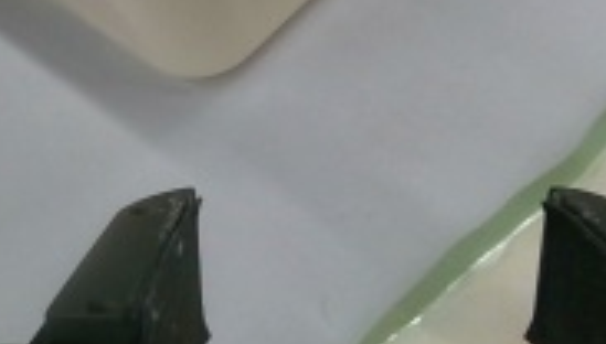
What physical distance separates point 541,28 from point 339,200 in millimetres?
88

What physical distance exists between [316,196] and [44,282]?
8.3 cm

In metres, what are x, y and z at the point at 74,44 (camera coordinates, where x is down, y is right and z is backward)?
(-0.045, -0.082, -0.265)

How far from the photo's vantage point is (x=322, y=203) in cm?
20.7

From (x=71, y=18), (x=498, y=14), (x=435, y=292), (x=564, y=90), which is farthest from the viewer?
(x=71, y=18)

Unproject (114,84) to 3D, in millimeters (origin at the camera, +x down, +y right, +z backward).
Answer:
(-30, -64, -250)

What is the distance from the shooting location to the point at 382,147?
21.5 centimetres

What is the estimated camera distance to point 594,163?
0.18 meters

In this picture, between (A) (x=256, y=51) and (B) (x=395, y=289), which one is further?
(A) (x=256, y=51)

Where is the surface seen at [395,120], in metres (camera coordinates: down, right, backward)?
(-0.015, 0.028, -0.220)

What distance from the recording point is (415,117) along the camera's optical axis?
0.22 meters

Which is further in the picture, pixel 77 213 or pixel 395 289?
pixel 77 213

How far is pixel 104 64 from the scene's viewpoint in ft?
0.84

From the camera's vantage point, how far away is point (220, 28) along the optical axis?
215mm

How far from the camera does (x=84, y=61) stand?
25.9 centimetres

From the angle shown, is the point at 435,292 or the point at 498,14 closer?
the point at 435,292

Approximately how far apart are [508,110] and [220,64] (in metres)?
0.09

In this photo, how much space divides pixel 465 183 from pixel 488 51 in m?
0.05

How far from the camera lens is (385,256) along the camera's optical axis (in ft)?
0.64

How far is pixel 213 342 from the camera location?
0.19m

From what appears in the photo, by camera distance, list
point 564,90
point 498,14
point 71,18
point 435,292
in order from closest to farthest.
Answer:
point 435,292 < point 564,90 < point 498,14 < point 71,18

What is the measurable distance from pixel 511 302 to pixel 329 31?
11.7 cm

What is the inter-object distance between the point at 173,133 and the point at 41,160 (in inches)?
1.75
